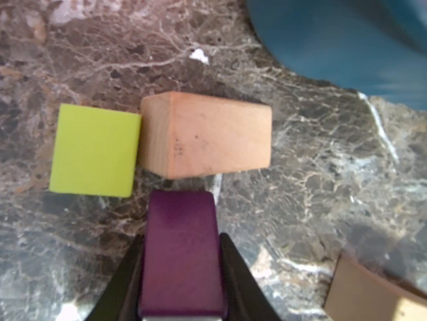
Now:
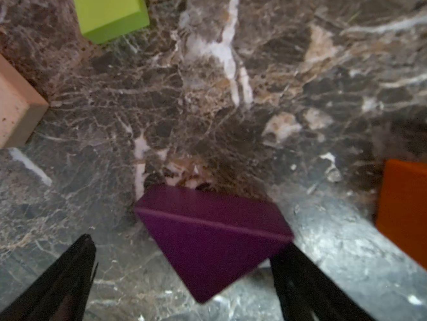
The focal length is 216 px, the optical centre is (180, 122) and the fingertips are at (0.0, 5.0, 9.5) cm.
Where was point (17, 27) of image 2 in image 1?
out of view
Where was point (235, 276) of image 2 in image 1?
out of view
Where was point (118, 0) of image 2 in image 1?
[109, 178]
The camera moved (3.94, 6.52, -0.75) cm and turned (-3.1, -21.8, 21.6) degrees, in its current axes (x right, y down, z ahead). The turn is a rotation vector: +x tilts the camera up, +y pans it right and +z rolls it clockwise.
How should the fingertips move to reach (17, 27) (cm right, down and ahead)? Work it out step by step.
Same point in image 1: out of view, so can't triangulate
Depth ≈ 12.0 cm
Right of the camera ≈ -9.1 cm
Down from the camera ≈ -4.9 cm
From the fingertips = (right, down, depth) - fingertips = (-9.1, -4.9, 12.0) - (0.0, 5.0, 9.5) = (-9.1, -9.9, 2.5) cm
If I closed now, would that point be between the fingertips? no
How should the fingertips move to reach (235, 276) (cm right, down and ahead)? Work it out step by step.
Same point in image 1: out of view, so can't triangulate
Depth ≈ 7.8 cm
Right of the camera ≈ 2.0 cm
Down from the camera ≈ 5.2 cm
From the fingertips = (right, down, depth) - fingertips = (2.0, 5.2, 7.8) - (0.0, 5.0, 9.5) = (2.0, 0.2, -1.7) cm
If I closed now, would that point be between the fingertips? yes
